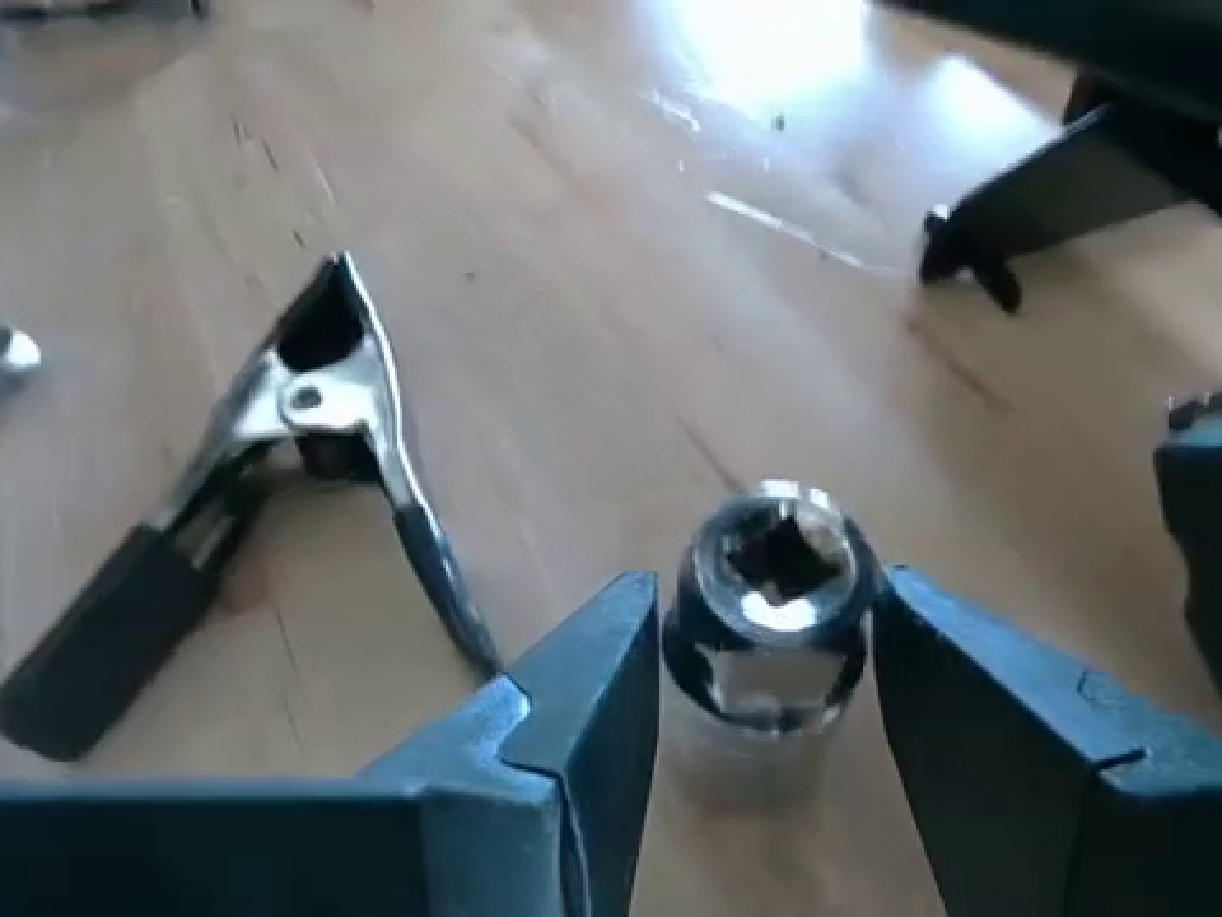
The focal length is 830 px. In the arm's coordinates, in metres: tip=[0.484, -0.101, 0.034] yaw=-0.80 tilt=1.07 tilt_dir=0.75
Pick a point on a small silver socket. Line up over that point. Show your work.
Small silver socket: pixel (759, 612)
Where the gripper would land: (774, 602)
Error right in the picture ≈ -0.004 m
Error up in the picture ≈ -0.010 m
Picture right, in the arm's axes = (cos(yaw), sin(yaw)) = (cos(-0.80), sin(-0.80)) = (0.697, -0.717)
Picture up, in the arm's axes = (-sin(yaw), cos(yaw)) = (0.717, 0.697)
Move = error right * picture right + error up * picture up = -0.004 * (0.697, -0.717) + (-0.010) * (0.717, 0.697) = (-0.010, -0.004) m
New position = tip + move = (0.484, -0.101) + (-0.010, -0.004) = (0.474, -0.105) m
Length of the move = sqrt((-0.010)^2 + (-0.004)^2) = 0.011 m
Lined up already (within 0.02 m)? 0.011 < 0.02, so yes
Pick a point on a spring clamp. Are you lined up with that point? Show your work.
Spring clamp: pixel (245, 497)
Where the gripper would land: (774, 602)
Error right in the picture ≈ -0.095 m
Error up in the picture ≈ 0.039 m
Picture right, in the arm's axes = (cos(yaw), sin(yaw)) = (cos(-0.80), sin(-0.80)) = (0.697, -0.717)
Picture up, in the arm's axes = (-sin(yaw), cos(yaw)) = (0.717, 0.697)
Move = error right * picture right + error up * picture up = -0.095 * (0.697, -0.717) + 0.039 * (0.717, 0.697) = (-0.038, 0.095) m
New position = tip + move = (0.484, -0.101) + (-0.038, 0.095) = (0.446, -0.006) m
Length of the move = sqrt((-0.038)^2 + 0.095^2) = 0.102 m
Lined up (within 0.02 m)? 0.102 >= 0.02, so no
